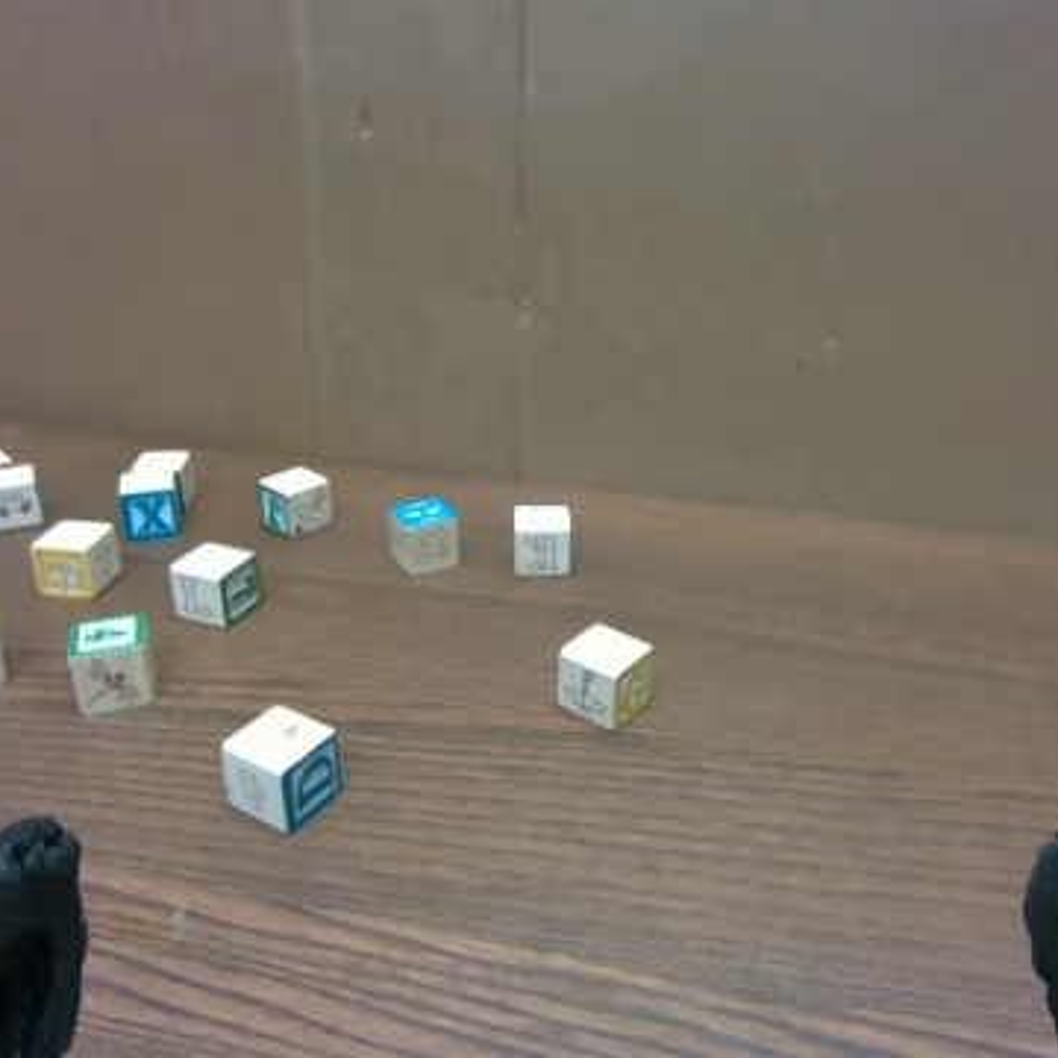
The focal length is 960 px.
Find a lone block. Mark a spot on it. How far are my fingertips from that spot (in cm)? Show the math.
Where the fingertips would meet: pixel (574, 875), depth ≈ 9.5 cm
Lone block: pixel (280, 771), depth ≈ 33.6 cm
Forward = object depth − fingertip depth = 33.6 − 9.5 = 24.1 cm
Right of the fingertips ≈ -10.4 cm
Down from the fingertips ≈ 5.2 cm
Straight-line distance = √(forward² + right² + down²) = √(24.1² + (-10.4)² + 5.2²) = 26.8 cm
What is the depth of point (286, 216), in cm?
61.8
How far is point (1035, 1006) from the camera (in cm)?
29.1
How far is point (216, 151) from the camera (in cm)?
61.1
